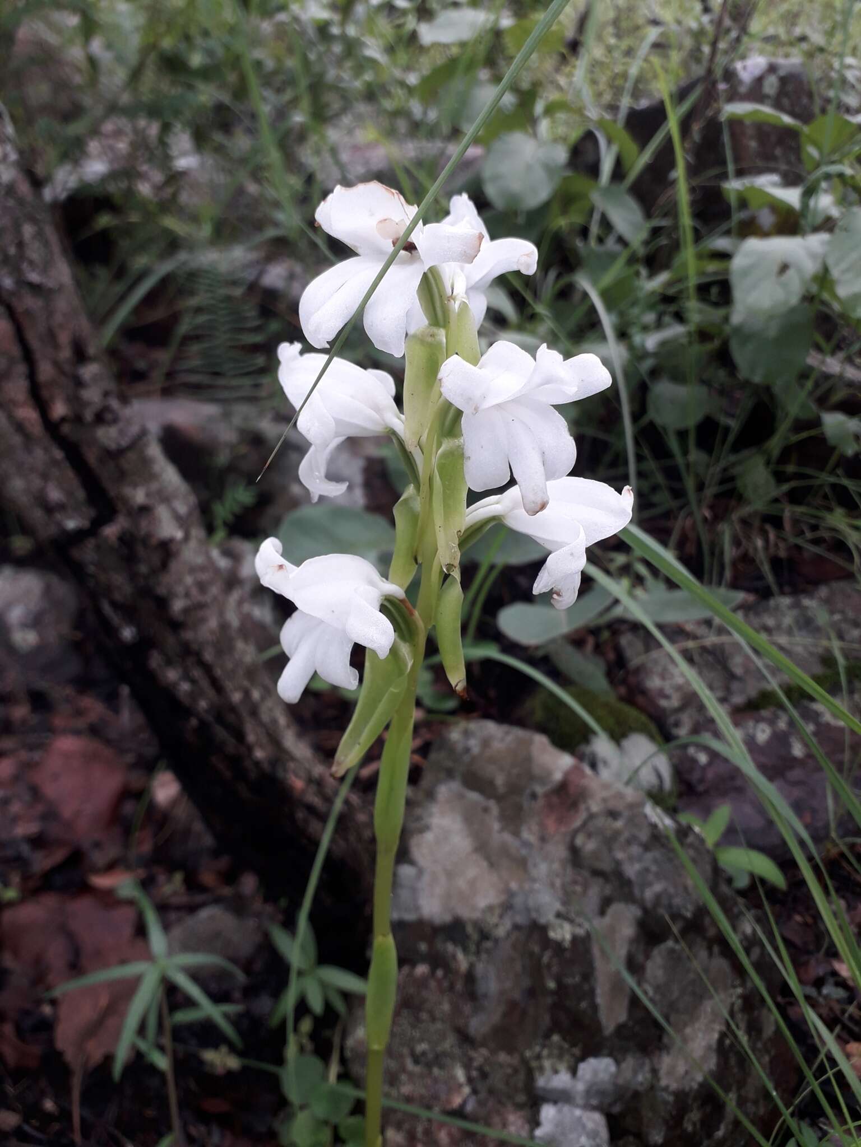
<question>Camera-to-white orchid flower at (x=372, y=249) range in centimeters? A rough figure will do.</question>
<answer>24 cm.</answer>
<question>Compute the norm of the vector from the broad green leaf at (x=336, y=532) to the white orchid flower at (x=372, y=249). Report lengths in centimeters. A rough figure will do.</question>
<answer>19 cm.</answer>
<question>What depth would a depth sensor at the camera report for the broad green leaf at (x=336, y=532) in centimeters? A rough figure will do.</question>
<answer>41 cm.</answer>
<question>From the camera's point of view, is pixel (x=447, y=966) more than 50 cm away? Write 1 for yes and 0 for no.</question>
<answer>0</answer>
<question>whether pixel (x=181, y=597) is farther from the viewer than pixel (x=806, y=437)
Write 1 for yes and 0 for no.</question>
<answer>0</answer>
<question>If I drew a straight line from pixel (x=456, y=925) to pixel (x=806, y=437), how long would it be in centimeters? A rough figure will do.</question>
<answer>31 cm.</answer>
<question>Give me the range from the camera to pixel (x=456, y=925). Report lengths in centimeters. A rough figure will do.</question>
<answer>36 cm.</answer>
